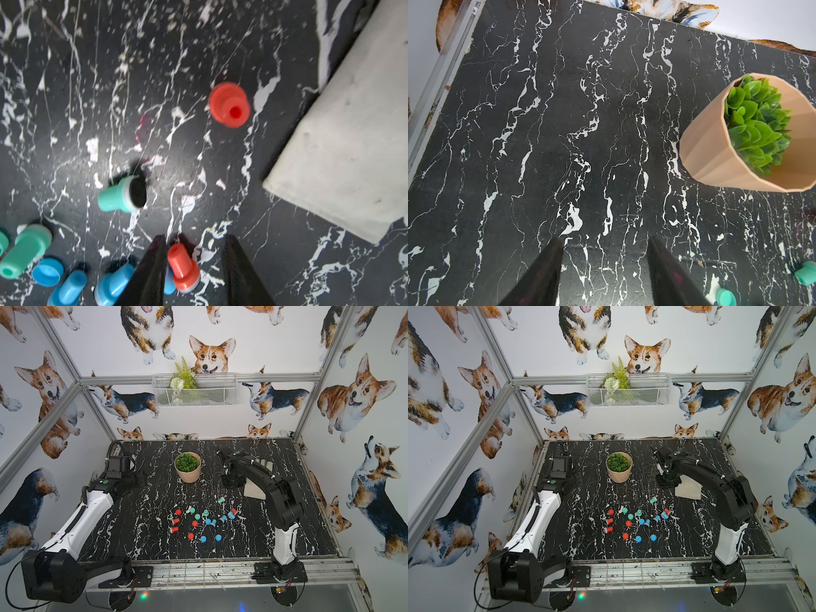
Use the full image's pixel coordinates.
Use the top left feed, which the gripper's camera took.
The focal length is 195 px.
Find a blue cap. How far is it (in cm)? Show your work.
Pixel: (46, 271)
Edges: (36, 266), (60, 278)
Span in the image = sqrt((60 - 36)^2 + (278 - 266)^2) = 27 px
Actual span: about 2.6 cm
Depth = focal length * actual span / span in the image = 195 * 2.6 / 27 = 18.8 cm
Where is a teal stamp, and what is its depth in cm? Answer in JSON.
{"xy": [121, 194], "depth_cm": 14.5}
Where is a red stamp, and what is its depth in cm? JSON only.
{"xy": [182, 265], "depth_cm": 17.7}
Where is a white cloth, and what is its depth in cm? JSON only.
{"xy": [378, 123], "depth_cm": 15.2}
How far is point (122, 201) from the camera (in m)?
0.145
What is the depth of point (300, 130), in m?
0.154
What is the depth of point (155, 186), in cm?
17.1
